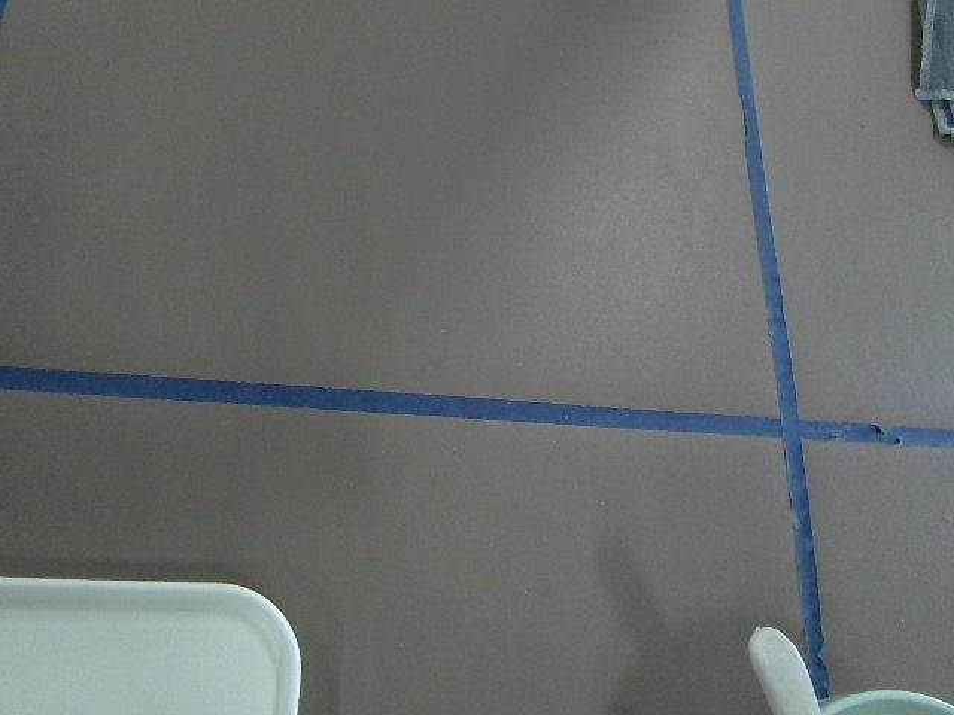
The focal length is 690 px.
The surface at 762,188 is 0.000 meters above the tabletop.
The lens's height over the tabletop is 0.305 meters.
